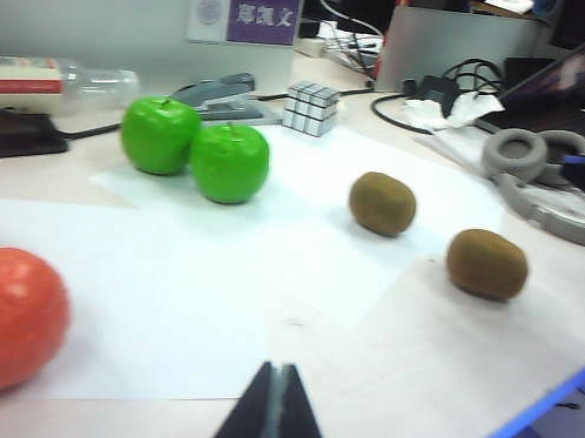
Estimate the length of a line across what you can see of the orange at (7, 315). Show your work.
Real span ≈ 7.2 cm
Edge pixels: (6, 387), (9, 248)
Span in pixels = √((9 - 6)² + (387 - 248)²) = 139 px
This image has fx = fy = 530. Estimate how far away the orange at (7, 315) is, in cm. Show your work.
Depth = focal length × real span / span in pixels = 530 × 7.2 / 139 = 27.5 cm
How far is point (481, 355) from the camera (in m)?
0.406
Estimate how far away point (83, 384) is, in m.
0.313
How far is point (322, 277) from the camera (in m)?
0.453
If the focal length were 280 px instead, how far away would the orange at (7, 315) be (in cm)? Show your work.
Depth = focal length × real span / span in pixels = 280 × 7.2 / 139 = 14.5 cm
